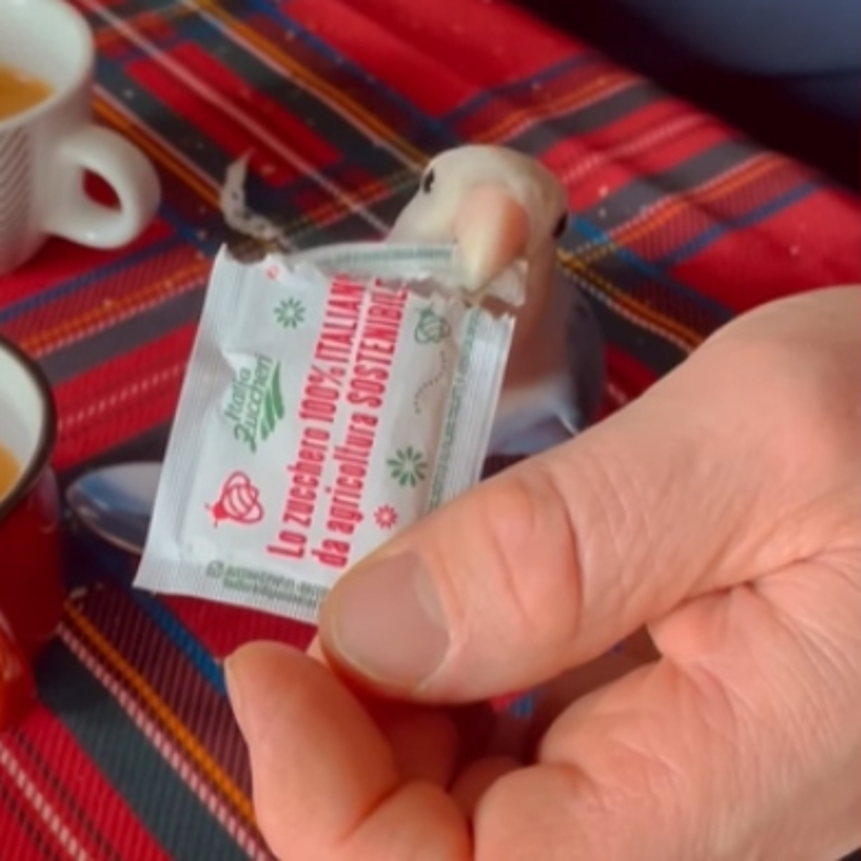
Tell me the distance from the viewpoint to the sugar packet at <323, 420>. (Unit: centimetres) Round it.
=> ~41 centimeters.
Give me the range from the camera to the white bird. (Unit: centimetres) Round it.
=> ~45 centimeters.
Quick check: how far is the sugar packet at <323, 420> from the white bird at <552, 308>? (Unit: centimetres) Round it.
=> ~6 centimeters.
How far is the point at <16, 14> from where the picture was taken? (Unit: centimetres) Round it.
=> ~50 centimeters.
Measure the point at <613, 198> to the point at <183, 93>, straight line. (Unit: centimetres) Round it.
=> ~11 centimeters.
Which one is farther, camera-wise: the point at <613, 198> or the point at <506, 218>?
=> The point at <613, 198>.
